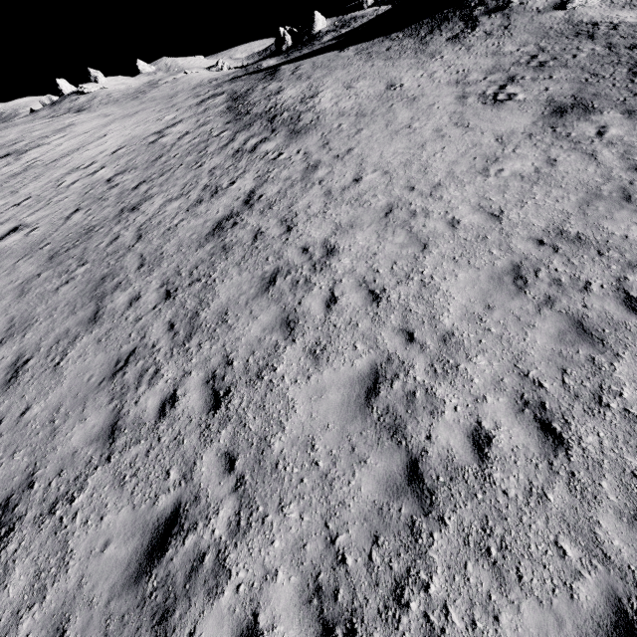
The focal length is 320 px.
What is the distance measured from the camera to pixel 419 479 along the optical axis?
186 inches

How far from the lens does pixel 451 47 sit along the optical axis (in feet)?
63.2

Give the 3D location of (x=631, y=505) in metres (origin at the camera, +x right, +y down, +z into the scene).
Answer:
(4.00, 2.38, 4.07)

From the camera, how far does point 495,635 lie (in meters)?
3.53

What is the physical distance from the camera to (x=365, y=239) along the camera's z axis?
8.90 m

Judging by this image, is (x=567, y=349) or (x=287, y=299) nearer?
(x=567, y=349)

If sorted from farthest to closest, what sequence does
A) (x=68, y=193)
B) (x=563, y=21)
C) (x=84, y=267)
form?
1. (x=563, y=21)
2. (x=68, y=193)
3. (x=84, y=267)

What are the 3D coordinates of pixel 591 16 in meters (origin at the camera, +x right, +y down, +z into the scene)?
(15.13, -16.73, 17.64)

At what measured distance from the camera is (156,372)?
23.5 ft

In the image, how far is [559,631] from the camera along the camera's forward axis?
3.46 metres

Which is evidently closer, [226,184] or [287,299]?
[287,299]

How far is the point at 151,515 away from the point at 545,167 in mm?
12896

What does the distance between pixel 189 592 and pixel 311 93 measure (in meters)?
22.8

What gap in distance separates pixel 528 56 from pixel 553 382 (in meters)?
18.9

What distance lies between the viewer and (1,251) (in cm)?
1302

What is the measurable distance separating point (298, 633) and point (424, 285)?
6356 millimetres

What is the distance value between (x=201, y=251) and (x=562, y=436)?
9.97m

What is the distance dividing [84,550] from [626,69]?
22560 mm

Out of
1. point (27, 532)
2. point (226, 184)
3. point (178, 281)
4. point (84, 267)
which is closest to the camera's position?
point (27, 532)

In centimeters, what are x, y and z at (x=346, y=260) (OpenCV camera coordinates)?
(75, -155, 848)

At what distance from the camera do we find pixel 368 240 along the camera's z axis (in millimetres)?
8844

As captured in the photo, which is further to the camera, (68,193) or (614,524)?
(68,193)

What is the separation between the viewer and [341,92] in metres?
18.1
